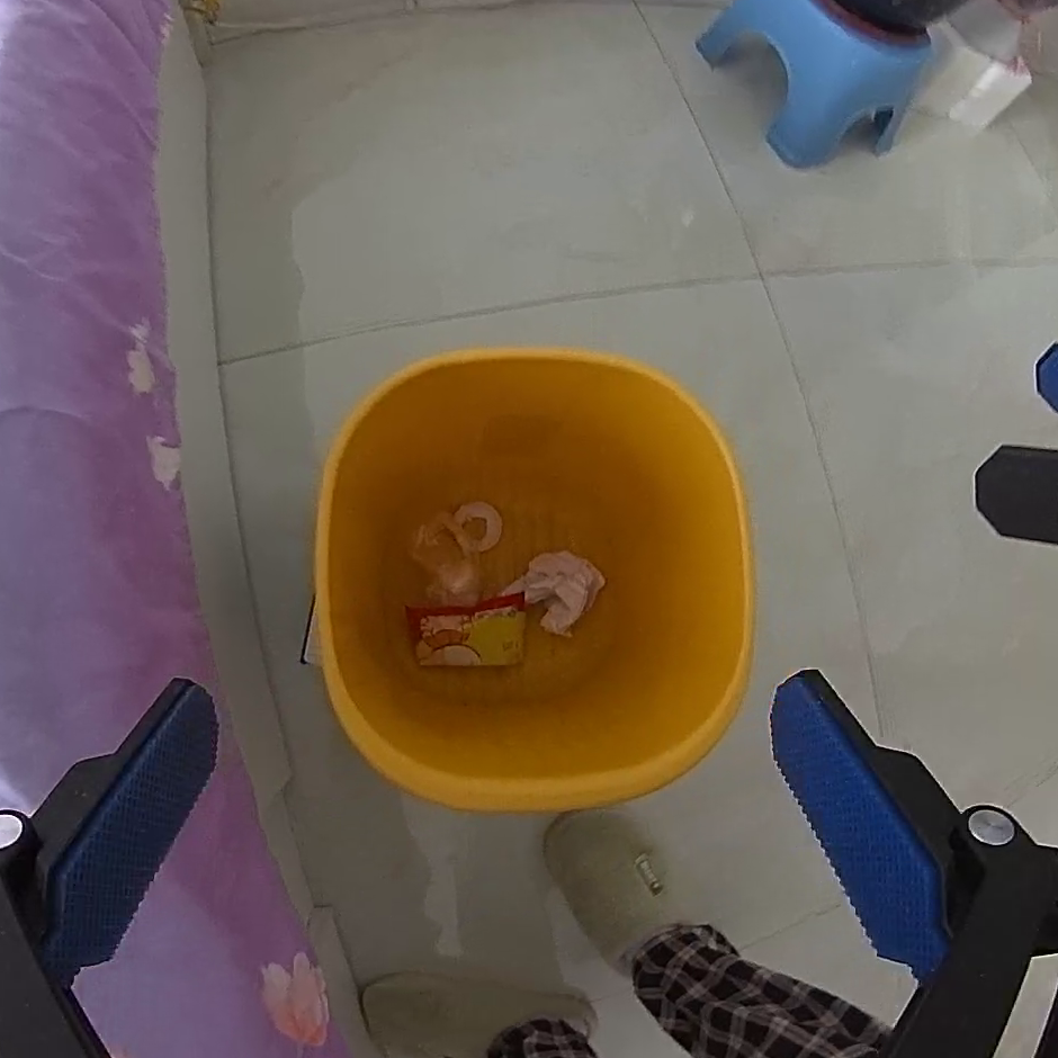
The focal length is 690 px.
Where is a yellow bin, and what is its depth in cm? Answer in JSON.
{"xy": [595, 460], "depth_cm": 45.4}
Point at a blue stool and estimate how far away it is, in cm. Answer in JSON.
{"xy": [851, 69], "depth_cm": 66.7}
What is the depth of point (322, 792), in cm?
62.8
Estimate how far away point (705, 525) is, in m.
0.367
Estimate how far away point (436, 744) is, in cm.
35.6
